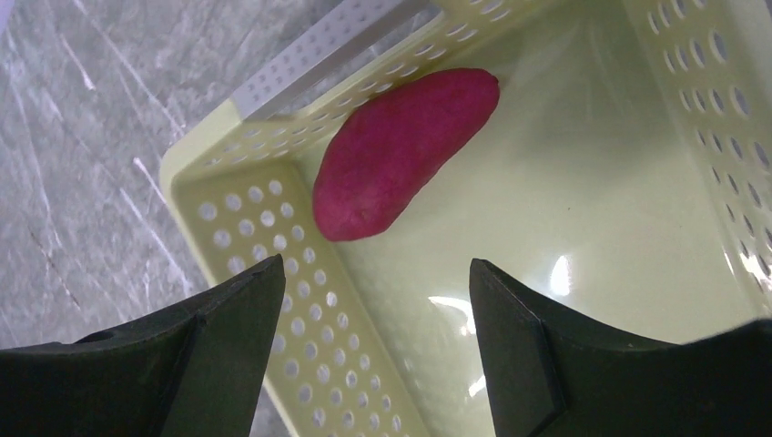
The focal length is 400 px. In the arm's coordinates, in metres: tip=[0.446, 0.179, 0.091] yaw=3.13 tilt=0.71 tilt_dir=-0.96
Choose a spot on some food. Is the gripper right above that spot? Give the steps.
Food: pixel (409, 129)
Where the gripper would land: (445, 213)
Error right in the image ≈ -0.005 m
Error up in the image ≈ 0.047 m
Image right, in the arm's axes = (cos(yaw), sin(yaw)) = (cos(3.13), sin(3.13)) = (-1.000, 0.012)
Image up, in the arm's axes = (-sin(yaw), cos(yaw)) = (-0.012, -1.000)
Move = error right * image right + error up * image up = -0.005 * (-1.000, 0.012) + 0.047 * (-0.012, -1.000) = (0.004, -0.047) m
Goal = tip + move = (0.446, 0.179) + (0.004, -0.047) = (0.450, 0.132) m
Length of the move = sqrt(0.004^2 + (-0.047)^2) = 0.047 m
Lined up (within 0.02 m)? 0.047 >= 0.02, so no
